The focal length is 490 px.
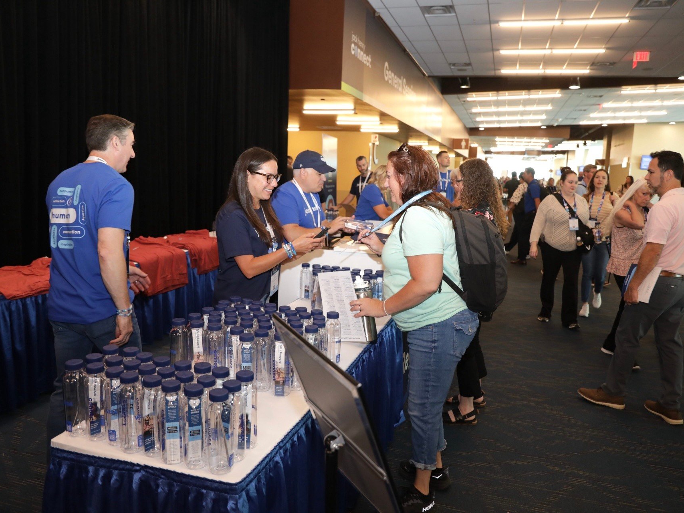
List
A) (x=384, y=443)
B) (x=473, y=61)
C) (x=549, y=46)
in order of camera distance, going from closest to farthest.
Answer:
(x=384, y=443) → (x=549, y=46) → (x=473, y=61)

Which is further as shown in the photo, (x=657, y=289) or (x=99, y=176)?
(x=657, y=289)

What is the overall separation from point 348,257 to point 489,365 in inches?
59.8

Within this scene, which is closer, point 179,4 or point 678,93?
point 179,4

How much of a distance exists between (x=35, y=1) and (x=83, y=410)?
330 cm

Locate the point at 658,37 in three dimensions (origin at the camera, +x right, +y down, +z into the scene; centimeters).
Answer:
(482, -334, 739)

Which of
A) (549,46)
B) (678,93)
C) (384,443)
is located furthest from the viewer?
(678,93)

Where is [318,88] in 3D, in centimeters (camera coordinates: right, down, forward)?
(-30, -216, 637)

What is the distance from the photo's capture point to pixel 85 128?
3.90m

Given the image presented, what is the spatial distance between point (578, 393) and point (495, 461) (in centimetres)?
122

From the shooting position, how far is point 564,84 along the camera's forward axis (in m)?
11.1

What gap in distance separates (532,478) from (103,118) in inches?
101

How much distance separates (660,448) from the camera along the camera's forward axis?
8.98 ft

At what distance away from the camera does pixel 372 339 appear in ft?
6.70

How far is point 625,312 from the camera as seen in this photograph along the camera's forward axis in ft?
9.81

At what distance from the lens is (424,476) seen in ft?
6.72

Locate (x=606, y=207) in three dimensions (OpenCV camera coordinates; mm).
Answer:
(2672, -490, 4911)

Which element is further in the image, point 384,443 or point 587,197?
point 587,197

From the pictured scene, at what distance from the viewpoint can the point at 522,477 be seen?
243cm

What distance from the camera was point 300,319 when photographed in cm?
177

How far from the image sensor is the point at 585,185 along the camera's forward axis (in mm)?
7689

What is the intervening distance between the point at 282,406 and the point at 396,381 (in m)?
1.26

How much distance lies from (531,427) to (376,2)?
5725 millimetres
